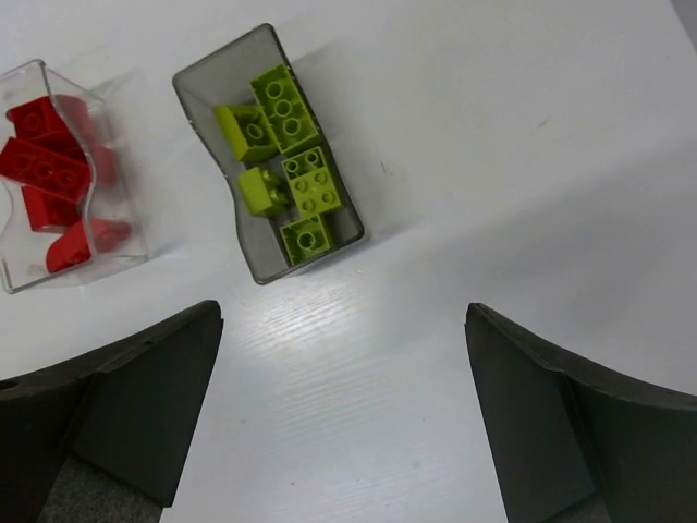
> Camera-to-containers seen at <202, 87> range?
Around 30.6 centimetres.
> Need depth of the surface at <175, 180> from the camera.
The surface at <175, 180> sits about 36.2 centimetres away.
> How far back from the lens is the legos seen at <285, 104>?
I'd estimate 32.4 centimetres.
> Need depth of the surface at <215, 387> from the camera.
35.1 centimetres.
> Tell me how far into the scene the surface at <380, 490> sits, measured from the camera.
Maybe 32.7 centimetres.
